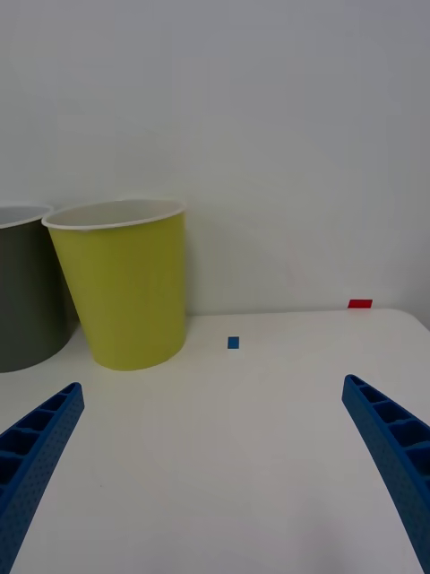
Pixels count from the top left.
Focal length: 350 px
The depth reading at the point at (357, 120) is 0.537 m.
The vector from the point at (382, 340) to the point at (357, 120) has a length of 0.349 m.
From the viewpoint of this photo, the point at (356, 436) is 0.396 m away.
